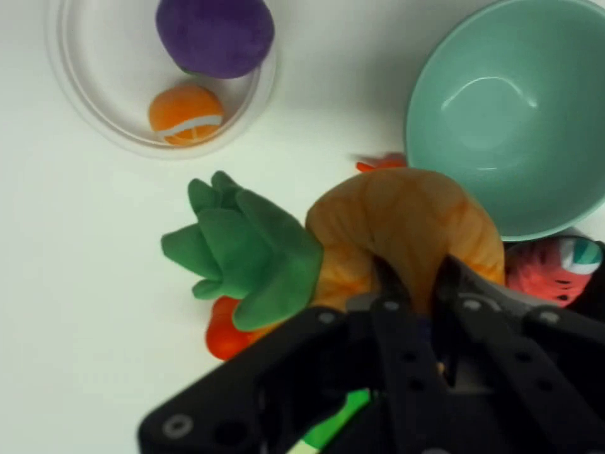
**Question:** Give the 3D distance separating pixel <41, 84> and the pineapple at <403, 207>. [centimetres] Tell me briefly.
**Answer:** The 3D distance between pixel <41, 84> and the pineapple at <403, 207> comes to 36.0 cm.

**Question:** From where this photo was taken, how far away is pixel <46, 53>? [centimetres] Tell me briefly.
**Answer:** From the viewpoint of this photo, pixel <46, 53> is 38.5 cm away.

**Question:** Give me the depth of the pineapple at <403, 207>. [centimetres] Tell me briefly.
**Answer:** In this image, the depth of the pineapple at <403, 207> is roughly 16.4 cm.

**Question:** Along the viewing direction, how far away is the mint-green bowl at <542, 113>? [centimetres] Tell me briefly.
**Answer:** Along the camera's viewing axis, the mint-green bowl at <542, 113> is 37.0 cm out.

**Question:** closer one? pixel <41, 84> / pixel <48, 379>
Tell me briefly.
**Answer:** Looking at pixel <41, 84> and pixel <48, 379>, what sits nearer the lens is pixel <41, 84>.

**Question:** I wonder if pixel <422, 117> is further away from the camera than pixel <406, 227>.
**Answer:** Yes.

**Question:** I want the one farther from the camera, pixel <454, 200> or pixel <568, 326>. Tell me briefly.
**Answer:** Of pixel <454, 200> and pixel <568, 326>, the camera is farther from pixel <454, 200>.

